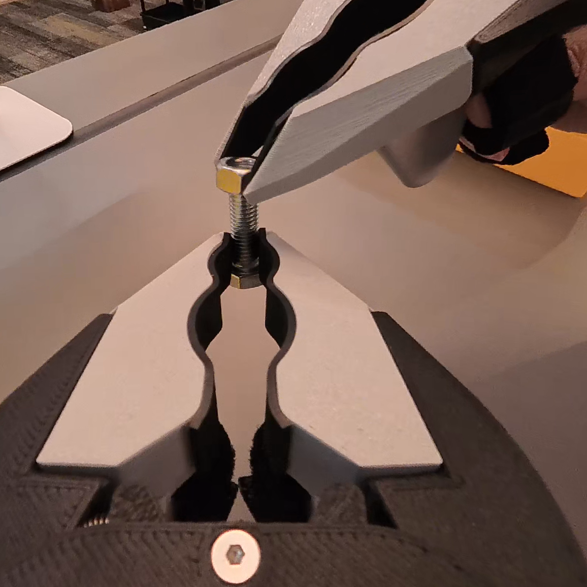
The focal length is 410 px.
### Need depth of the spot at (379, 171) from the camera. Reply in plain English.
376 millimeters or so.

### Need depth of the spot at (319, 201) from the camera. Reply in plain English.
343 millimeters or so.

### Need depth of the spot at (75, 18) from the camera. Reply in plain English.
2410 millimeters or so.

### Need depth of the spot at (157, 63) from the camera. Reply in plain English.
488 millimeters or so.

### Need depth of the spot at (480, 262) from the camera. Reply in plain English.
314 millimeters or so.

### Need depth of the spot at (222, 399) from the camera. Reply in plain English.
228 millimeters or so.

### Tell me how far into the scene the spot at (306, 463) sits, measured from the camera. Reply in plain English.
That's 72 millimeters.

